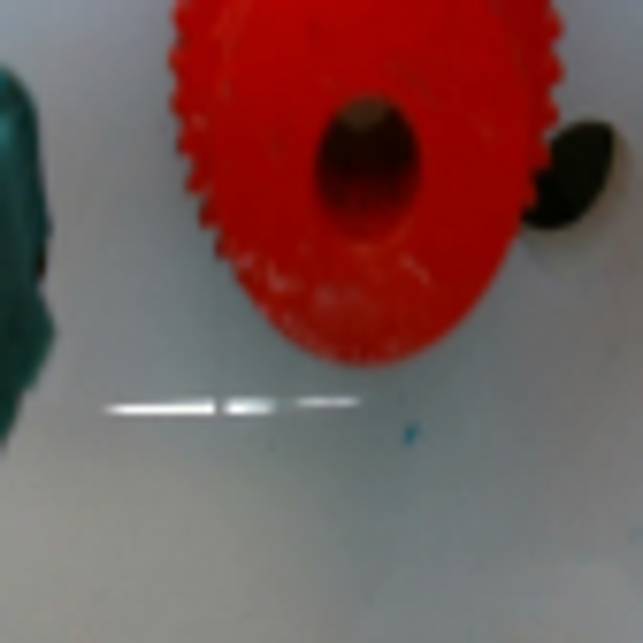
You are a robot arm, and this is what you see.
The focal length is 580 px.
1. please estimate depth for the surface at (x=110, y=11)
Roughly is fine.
Maybe 26 cm.
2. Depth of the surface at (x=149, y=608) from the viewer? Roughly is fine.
Approximately 36 cm.
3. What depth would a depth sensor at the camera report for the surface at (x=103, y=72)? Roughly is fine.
Approximately 27 cm.
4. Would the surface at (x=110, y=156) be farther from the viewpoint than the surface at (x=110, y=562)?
no
